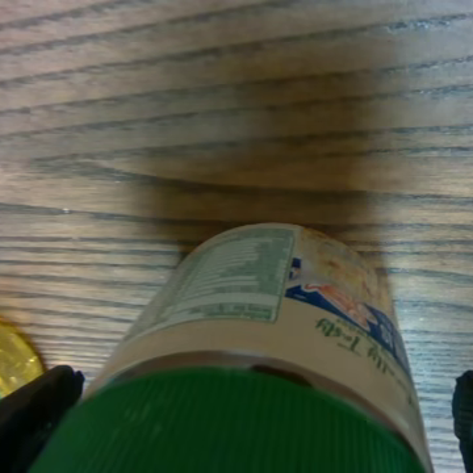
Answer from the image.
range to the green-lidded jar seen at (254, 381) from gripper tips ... 0.04 m
